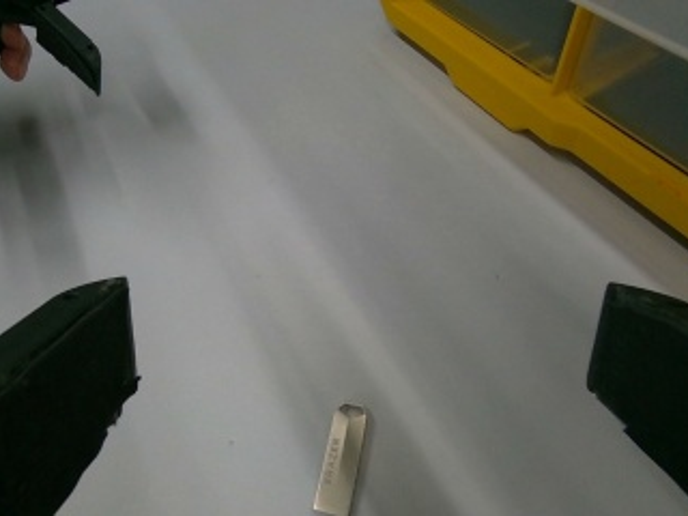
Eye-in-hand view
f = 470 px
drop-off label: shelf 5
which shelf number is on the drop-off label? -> the drop-off label says shelf 5.
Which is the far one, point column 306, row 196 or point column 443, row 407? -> point column 306, row 196
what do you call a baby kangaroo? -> a baby kangaroo is called a joey.
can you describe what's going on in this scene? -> a small metallic stick lies on a light grey surface, with dark gripper jaws on either side of the view. a yellow-framed object with dark panels sits at the top right, and part of a hand with a dark object shows at the top left.
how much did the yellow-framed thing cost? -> i can't tell what it cost from a photo.
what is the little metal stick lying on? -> it's lying on a plain, light grey surface.
